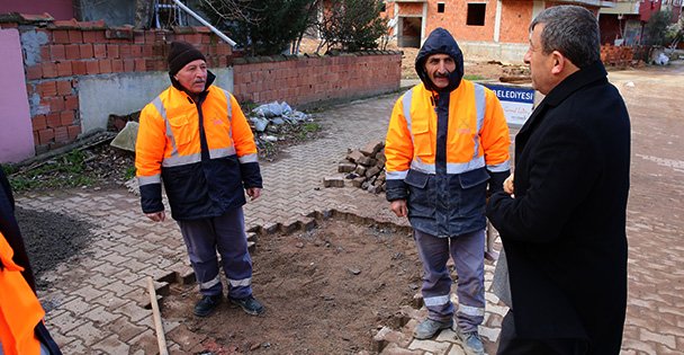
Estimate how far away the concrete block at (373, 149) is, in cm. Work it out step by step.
Opposite edges: (362, 153), (383, 142)
Real size ~ 33.7 cm
Size in the image = sqrt((383 - 362)**2 + (153 - 142)**2) = 24 px
Focal length ~ 550 px
Depth = focal length * real size / size in the image = 550 * 33.7 / 24 = 772.3 cm
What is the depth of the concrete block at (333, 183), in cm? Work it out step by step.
Opposite edges: (322, 182), (344, 182)
Real size ~ 28.8 cm
Size in the image = 344 - 322 = 22 px
Depth = focal length * real size / size in the image = 550 * 28.8 / 22 = 720.0 cm
